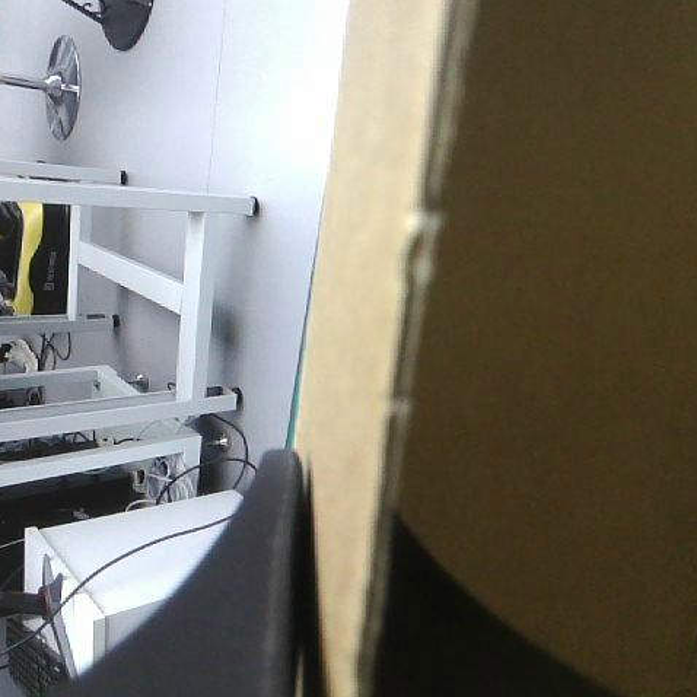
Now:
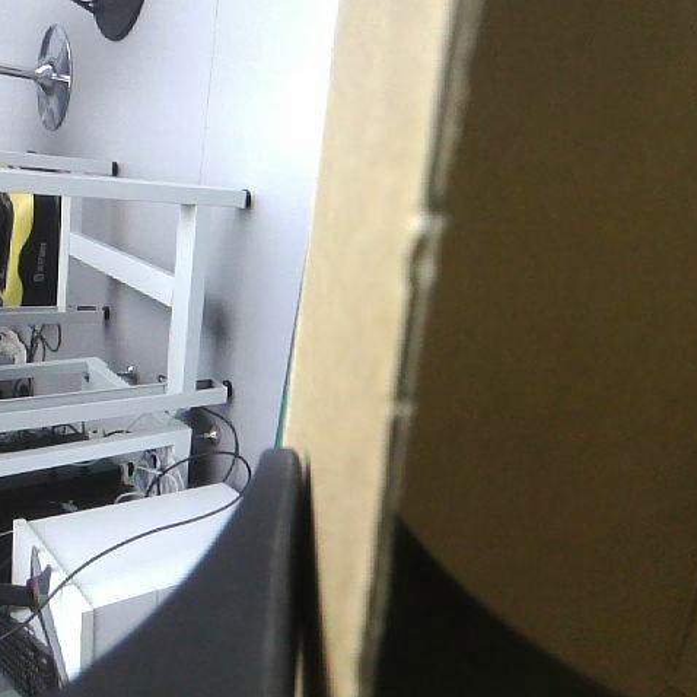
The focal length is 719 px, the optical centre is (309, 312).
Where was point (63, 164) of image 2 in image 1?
[72, 173]
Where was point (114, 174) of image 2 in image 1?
[123, 182]
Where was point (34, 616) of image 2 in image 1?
[46, 624]
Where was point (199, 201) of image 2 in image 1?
[207, 209]
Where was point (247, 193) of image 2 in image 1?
[254, 200]
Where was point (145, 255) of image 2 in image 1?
[154, 263]
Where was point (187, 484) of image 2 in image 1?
[197, 492]
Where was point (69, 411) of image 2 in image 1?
[79, 419]
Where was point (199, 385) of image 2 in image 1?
[208, 392]
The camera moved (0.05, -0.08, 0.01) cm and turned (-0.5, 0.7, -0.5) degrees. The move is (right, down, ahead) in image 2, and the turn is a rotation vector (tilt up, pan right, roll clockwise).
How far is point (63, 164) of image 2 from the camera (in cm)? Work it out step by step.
Same point in image 1: (72, 173)
Lens distortion: small
With the camera's turn undone = (72, 173) rotated by (0.5, -0.7, 0.5) degrees = (63, 164)
Shift in x = 63 − 63 = 0 px, too small to triangulate
Depth by eye ≈ 256.8 cm
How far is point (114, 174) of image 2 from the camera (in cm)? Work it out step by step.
Same point in image 1: (123, 182)
Lens distortion: small
With the camera's turn undone = (123, 182) rotated by (0.5, -0.7, 0.5) degrees = (114, 173)
Shift in y = 173 − 174 = -1 px, too small to triangulate
Depth by eye ≈ 251.2 cm
